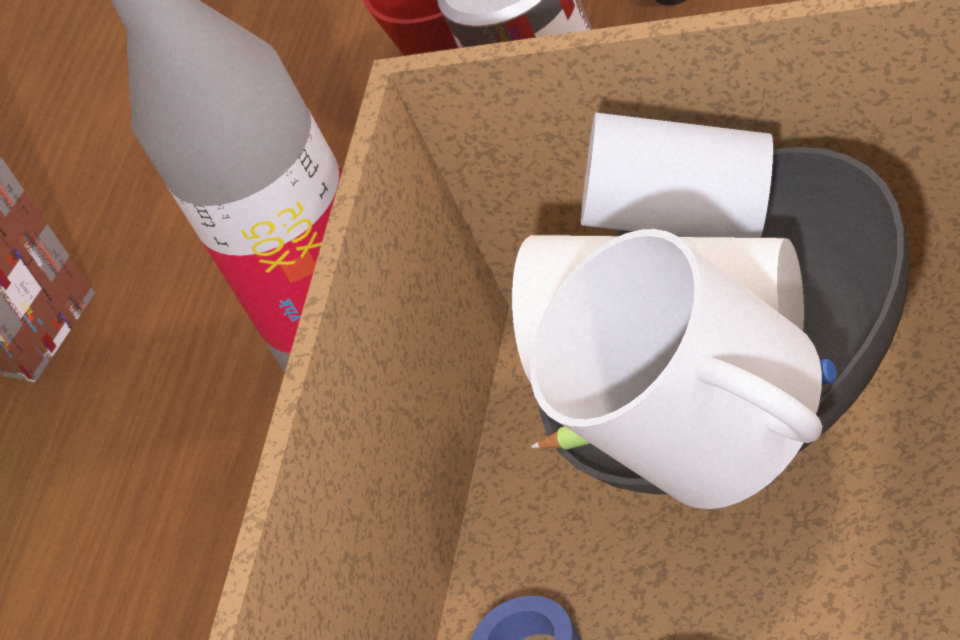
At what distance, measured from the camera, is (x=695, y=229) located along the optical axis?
106.7cm

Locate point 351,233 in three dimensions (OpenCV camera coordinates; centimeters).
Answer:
(-5.6, -3.8, 107.6)

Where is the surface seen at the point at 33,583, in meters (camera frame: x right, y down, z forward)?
(-0.224, 0.132, 1.240)

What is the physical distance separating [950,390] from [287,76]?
0.34m

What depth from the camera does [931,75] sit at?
1073mm

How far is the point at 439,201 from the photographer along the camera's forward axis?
117.3 cm

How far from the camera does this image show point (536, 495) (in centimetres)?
115.9

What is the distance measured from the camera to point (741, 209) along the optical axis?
3.469 ft

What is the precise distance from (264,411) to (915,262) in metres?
0.34

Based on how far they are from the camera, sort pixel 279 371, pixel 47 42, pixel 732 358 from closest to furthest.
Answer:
pixel 732 358 < pixel 279 371 < pixel 47 42

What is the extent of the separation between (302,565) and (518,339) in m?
0.14

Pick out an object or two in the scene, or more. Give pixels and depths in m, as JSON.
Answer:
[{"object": "mug", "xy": [706, 389], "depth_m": 0.921}]

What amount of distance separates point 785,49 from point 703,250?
106 millimetres

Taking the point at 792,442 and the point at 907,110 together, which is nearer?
the point at 792,442

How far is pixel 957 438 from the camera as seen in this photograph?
3.598 ft

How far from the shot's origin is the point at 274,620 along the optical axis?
38.40 inches

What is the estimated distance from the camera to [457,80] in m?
1.13

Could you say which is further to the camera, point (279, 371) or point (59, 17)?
point (59, 17)
